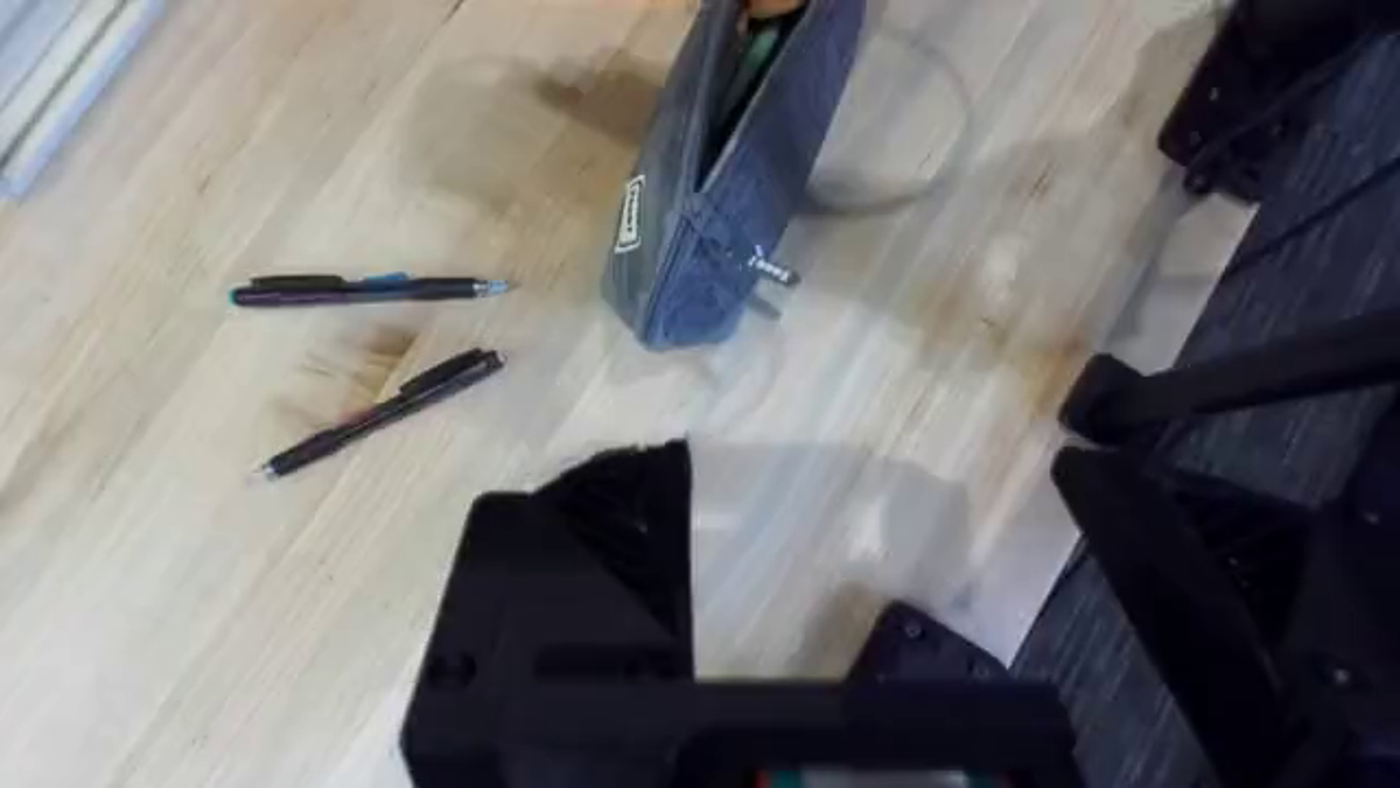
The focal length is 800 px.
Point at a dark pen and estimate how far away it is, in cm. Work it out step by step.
Location: (469, 368)
Edges: (262, 472), (500, 353)
Apparent size = sqrt((500 - 262)^2 + (472 - 353)^2) = 266 px
Physical size ≈ 13.5 cm
Distance = focal length * physical size / apparent size = 800 * 13.5 / 266 = 40.6 cm
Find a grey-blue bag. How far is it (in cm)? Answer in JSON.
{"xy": [716, 187], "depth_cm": 34.9}
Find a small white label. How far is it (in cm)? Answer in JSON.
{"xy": [628, 233], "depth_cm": 39.2}
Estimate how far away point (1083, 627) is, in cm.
124.1
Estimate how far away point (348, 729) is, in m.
0.401
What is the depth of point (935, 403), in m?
0.434
